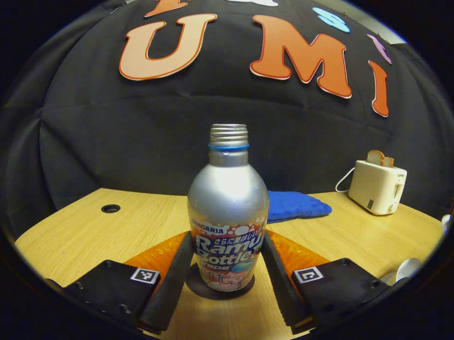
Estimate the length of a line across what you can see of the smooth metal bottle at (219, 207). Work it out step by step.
Real span ≈ 5.4 cm
Edges: (187, 207), (268, 207)
Apparent span = 268 - 187 = 81 px
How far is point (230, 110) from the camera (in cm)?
35.7
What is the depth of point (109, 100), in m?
0.30
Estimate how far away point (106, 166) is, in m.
0.38
